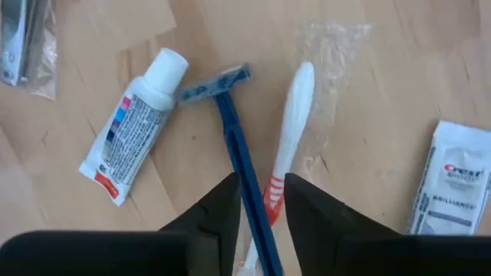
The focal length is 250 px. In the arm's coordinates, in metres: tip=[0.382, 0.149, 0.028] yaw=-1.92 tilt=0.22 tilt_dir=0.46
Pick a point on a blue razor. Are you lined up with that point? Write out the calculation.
Blue razor: pixel (233, 131)
Spot straight below the gripper: (271, 162)
Error right in the picture ≈ -0.020 m
Error up in the picture ≈ 0.017 m
Picture right, in the arm's axes = (cos(yaw), sin(yaw)) = (cos(-1.92), sin(-1.92)) = (-0.342, -0.940)
Picture up, in the arm's axes = (-sin(yaw), cos(yaw)) = (0.940, -0.342)
Move = error right × picture right + error up × picture up = -0.020 × (-0.342, -0.940) + 0.017 × (0.940, -0.342) = (0.023, 0.013) m
Target = tip + move = (0.382, 0.149) + (0.023, 0.013) = (0.405, 0.162) m
Distance to move = √(0.023² + 0.013²) = 0.026 m
Lined up (within 0.02 m)? 0.026 ≥ 0.02, so no
